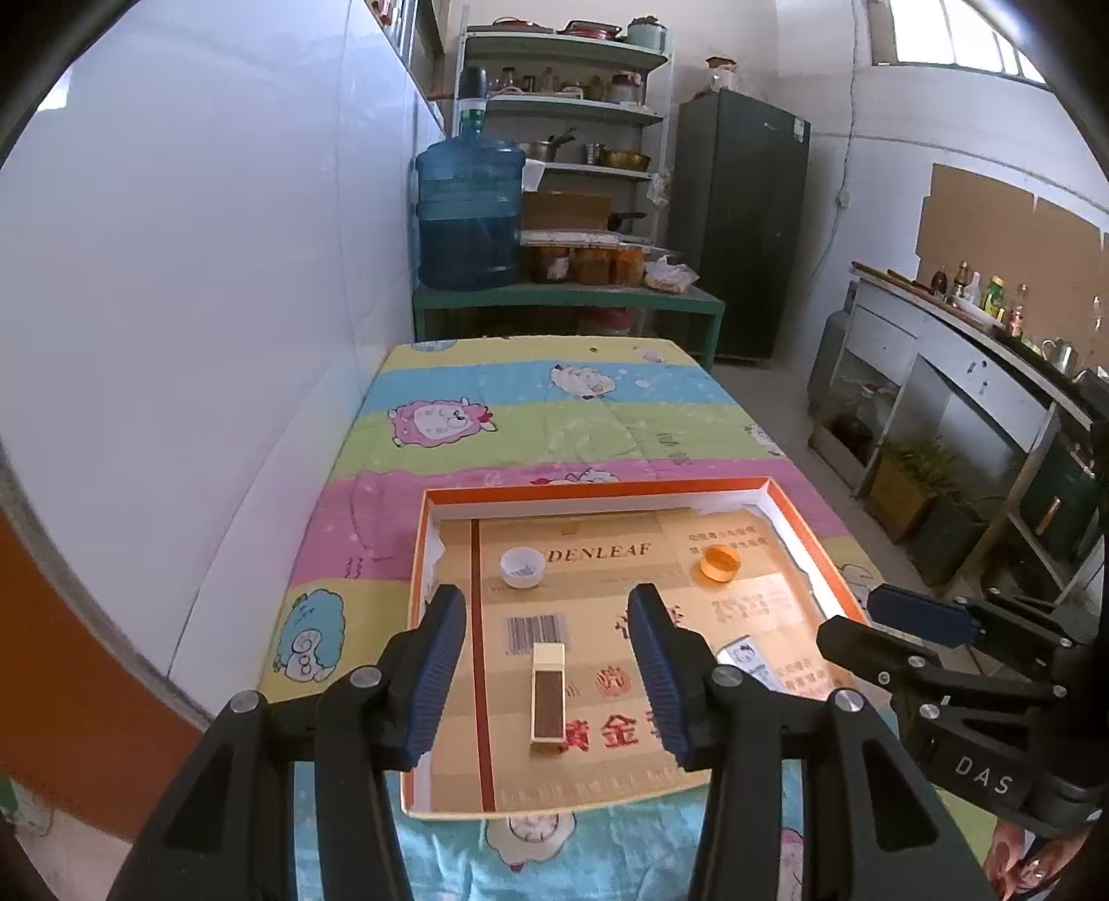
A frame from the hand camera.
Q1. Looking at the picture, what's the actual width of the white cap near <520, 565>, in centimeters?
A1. roughly 3.1 cm

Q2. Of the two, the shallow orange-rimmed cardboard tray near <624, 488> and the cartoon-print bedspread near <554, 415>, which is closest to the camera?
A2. Should be the shallow orange-rimmed cardboard tray.

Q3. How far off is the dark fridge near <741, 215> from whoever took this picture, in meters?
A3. Its depth is about 1.604 m.

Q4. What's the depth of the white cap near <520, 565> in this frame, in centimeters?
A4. The depth is 28.6 cm.

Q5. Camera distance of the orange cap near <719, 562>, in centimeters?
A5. 30.0 cm.

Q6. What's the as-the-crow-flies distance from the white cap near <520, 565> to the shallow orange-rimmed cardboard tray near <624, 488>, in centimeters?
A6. Just about 10.9 cm.

